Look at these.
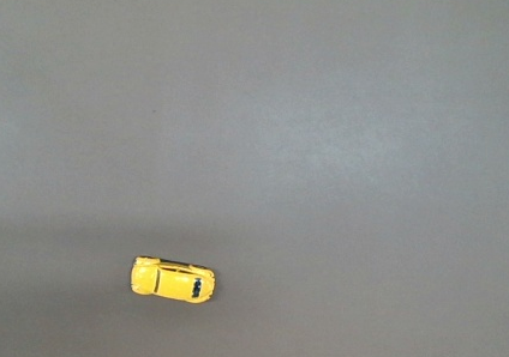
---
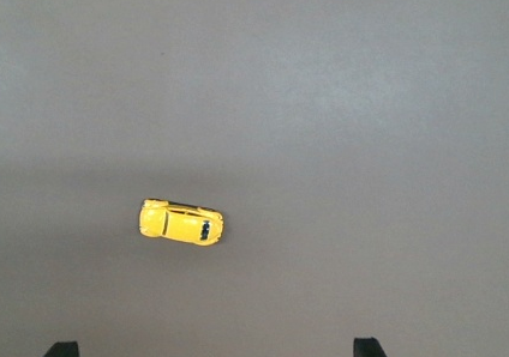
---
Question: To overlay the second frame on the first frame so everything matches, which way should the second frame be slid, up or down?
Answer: down

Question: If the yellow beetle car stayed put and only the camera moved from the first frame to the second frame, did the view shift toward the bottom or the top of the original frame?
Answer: the bottom

